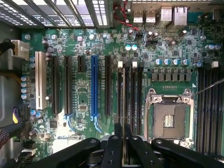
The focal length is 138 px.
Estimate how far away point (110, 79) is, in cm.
20.7
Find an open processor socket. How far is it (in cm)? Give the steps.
Position in the image: (169, 120)
Endpoints: (144, 117), (193, 118)
Size in pixels = sqrt((193 - 144)**2 + (118 - 117)**2) = 49 px
Actual size ~ 7.7 cm
Depth = focal length * actual size / size in pixels = 138 * 7.7 / 49 = 21.7 cm
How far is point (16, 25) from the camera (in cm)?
19.8
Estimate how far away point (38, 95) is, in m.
0.202
